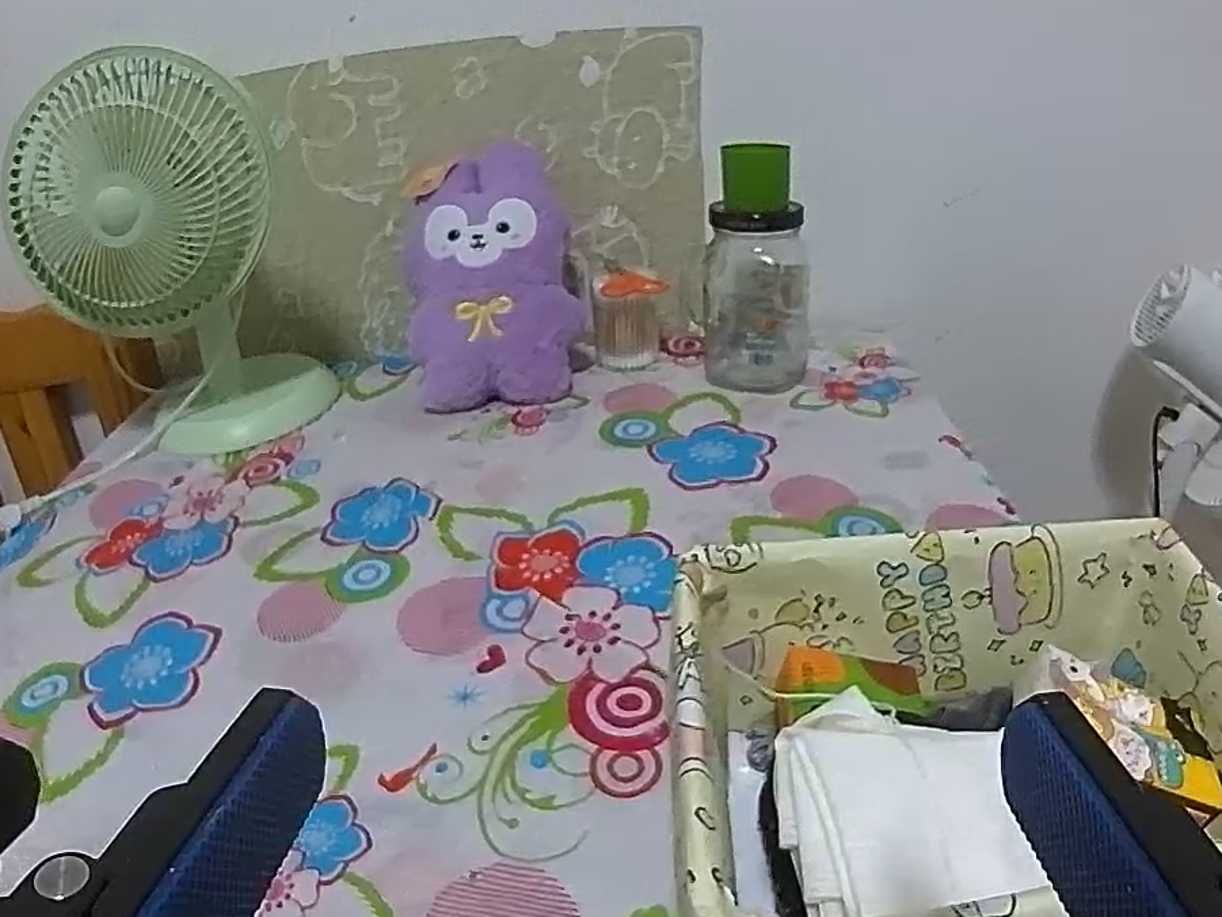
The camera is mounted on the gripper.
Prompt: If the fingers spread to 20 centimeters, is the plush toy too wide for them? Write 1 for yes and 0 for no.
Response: 0

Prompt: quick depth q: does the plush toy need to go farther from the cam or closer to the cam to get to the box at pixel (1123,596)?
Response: Closer.

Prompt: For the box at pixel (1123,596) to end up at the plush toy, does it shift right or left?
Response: Left.

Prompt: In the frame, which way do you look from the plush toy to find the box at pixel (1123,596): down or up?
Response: Down.

